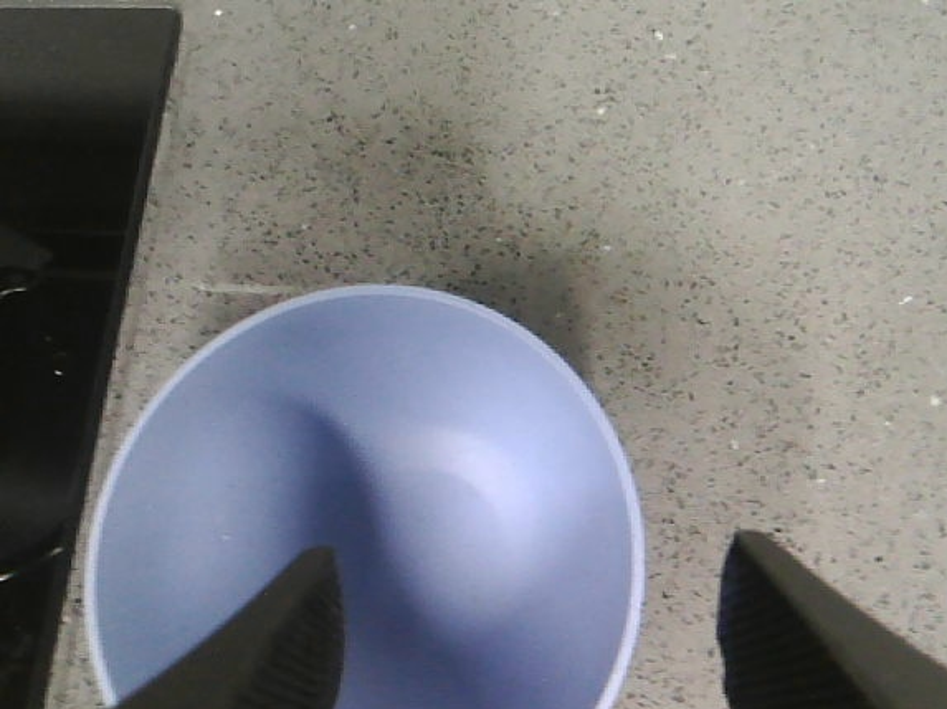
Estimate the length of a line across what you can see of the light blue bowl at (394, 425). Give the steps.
Physical size ≈ 14.9 cm
Edge pixels: (131, 434), (632, 646)
Apparent size = sqrt((632 - 131)^2 + (646 - 434)^2) = 544 px
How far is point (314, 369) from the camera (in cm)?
26.3
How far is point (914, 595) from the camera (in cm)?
27.0
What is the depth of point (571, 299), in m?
0.305
